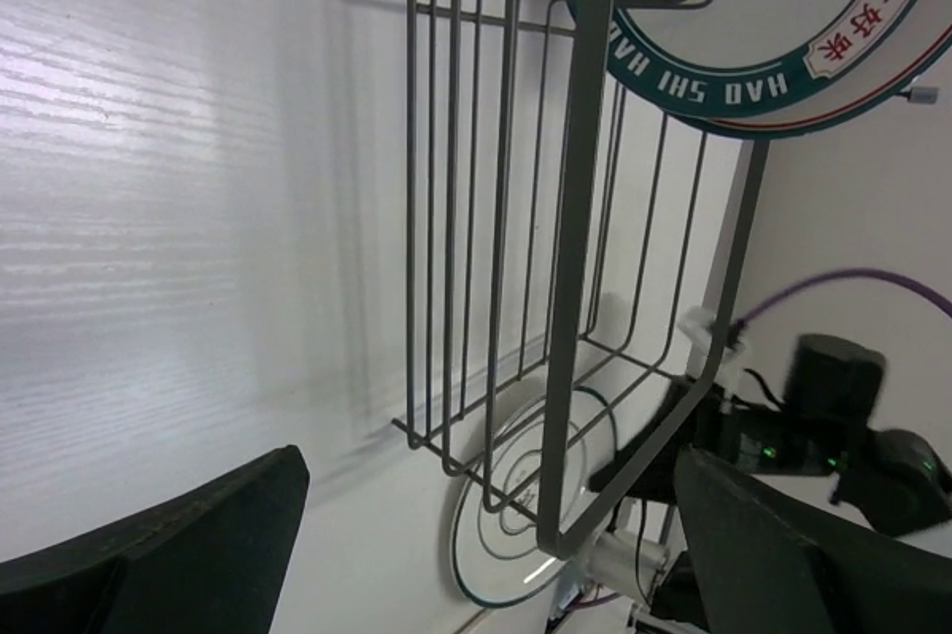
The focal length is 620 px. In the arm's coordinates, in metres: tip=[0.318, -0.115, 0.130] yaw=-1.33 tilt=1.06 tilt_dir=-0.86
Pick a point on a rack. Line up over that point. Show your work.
Rack: at (479, 269)
Spot straight below the gripper: (177, 349)
Gap right in the image ≈ 0.172 m
Gap up in the image ≈ -0.016 m, after correcting for the viewing angle (in raw pixels, the point is above the landing spot)
Image right, in the arm's axes = (cos(yaw), sin(yaw)) = (cos(-1.33), sin(-1.33)) = (0.238, -0.971)
Image up, in the arm's axes = (-sin(yaw), cos(yaw)) = (0.971, 0.238)
Move = gap right × image right + gap up × image up = 0.172 × (0.238, -0.971) + (-0.016) × (0.971, 0.238) = (0.025, -0.171) m
Goal = tip + move = (0.318, -0.115) + (0.025, -0.171) = (0.343, -0.286) m
Length of the move = √(0.025² + (-0.171)²) = 0.173 m
Lined up before the move (within 0.02 m)? 0.173 ≥ 0.02, so no
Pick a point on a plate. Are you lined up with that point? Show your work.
Plate: at (499, 564)
Spot straight below the gripper: (177, 349)
Gap right in the image ≈ 0.207 m
Gap up in the image ≈ -0.264 m
Image right, in the arm's axes = (cos(yaw), sin(yaw)) = (cos(-1.33), sin(-1.33)) = (0.238, -0.971)
Image up, in the arm's axes = (-sin(yaw), cos(yaw)) = (0.971, 0.238)
Move = gap right × image right + gap up × image up = 0.207 × (0.238, -0.971) + (-0.264) × (0.971, 0.238) = (-0.207, -0.264) m
Goal = tip + move = (0.318, -0.115) + (-0.207, -0.264) = (0.111, -0.379) m
Length of the move = √((-0.207)² + (-0.264)²) = 0.335 m
Lined up (within 0.02 m)? 0.335 ≥ 0.02, so no
